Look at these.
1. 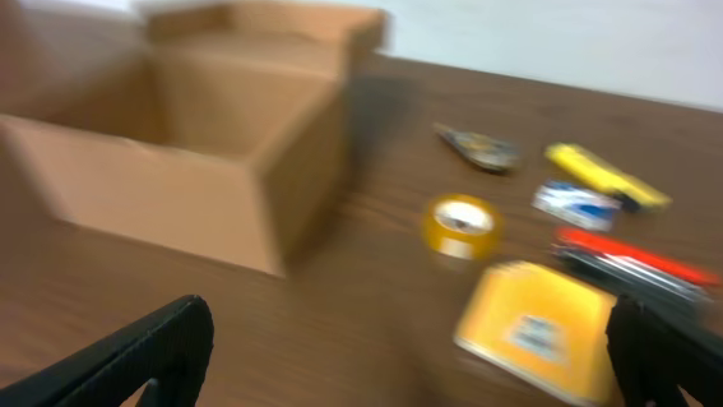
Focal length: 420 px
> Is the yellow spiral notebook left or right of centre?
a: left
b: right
b
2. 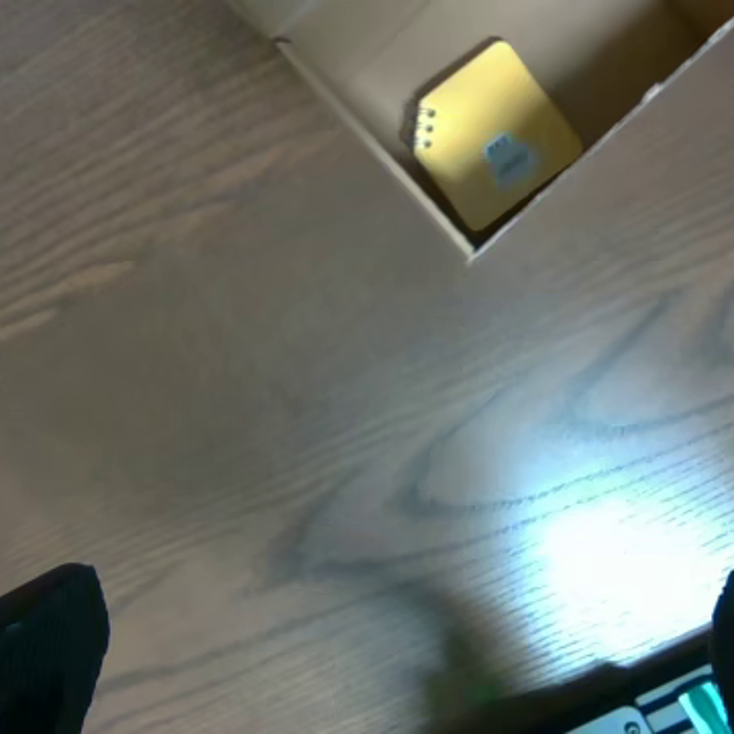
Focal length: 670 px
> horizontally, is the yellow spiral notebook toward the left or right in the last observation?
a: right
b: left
a
